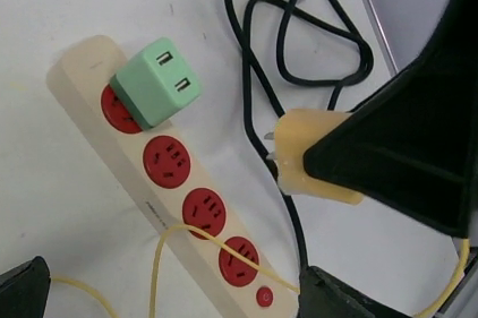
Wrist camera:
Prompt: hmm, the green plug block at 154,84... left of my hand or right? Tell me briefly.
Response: In this image, the green plug block at 154,84 sits on the gripper's left.

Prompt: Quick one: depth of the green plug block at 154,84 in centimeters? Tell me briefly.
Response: The range from the camera to the green plug block at 154,84 is 25.4 cm.

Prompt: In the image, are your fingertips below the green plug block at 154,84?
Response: Yes.

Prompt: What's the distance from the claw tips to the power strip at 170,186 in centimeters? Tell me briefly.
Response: The power strip at 170,186 lies roughly 15.6 cm from the fingertips.

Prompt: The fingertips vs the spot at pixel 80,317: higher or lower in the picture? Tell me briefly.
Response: The fingertips are higher in the picture.

